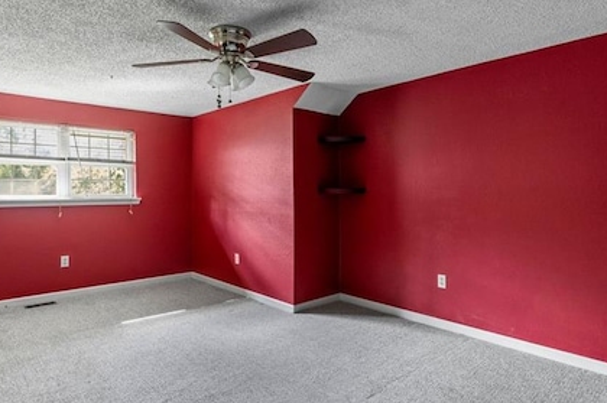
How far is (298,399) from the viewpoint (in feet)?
7.80

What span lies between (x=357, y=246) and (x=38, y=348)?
2.98 metres

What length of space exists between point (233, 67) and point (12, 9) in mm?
1267

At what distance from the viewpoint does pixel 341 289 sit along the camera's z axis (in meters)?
4.50

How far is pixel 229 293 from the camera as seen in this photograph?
15.6 ft

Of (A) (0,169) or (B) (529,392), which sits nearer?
(B) (529,392)

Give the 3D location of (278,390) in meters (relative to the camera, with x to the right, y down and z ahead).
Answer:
(-0.16, 1.14, 2.47)

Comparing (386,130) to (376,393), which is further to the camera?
(386,130)

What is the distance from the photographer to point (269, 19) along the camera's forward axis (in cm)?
236

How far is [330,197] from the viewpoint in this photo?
444 cm

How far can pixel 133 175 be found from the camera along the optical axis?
502 centimetres

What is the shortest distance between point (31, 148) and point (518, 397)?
16.1ft

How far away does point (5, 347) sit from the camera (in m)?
3.03

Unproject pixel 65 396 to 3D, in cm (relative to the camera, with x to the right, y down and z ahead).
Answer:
(-141, 115, 233)

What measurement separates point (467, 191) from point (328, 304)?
1841mm

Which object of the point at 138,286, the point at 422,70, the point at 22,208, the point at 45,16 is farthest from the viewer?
the point at 138,286

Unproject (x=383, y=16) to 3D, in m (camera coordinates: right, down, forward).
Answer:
(0.46, -1.09, 2.39)

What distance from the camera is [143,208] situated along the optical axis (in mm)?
5081

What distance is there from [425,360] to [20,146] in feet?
14.6

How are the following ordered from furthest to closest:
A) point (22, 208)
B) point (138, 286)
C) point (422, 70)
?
1. point (138, 286)
2. point (22, 208)
3. point (422, 70)

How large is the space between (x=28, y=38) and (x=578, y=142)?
3794mm

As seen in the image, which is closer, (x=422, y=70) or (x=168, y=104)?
(x=422, y=70)

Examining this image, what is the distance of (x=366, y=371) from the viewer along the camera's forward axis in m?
2.76
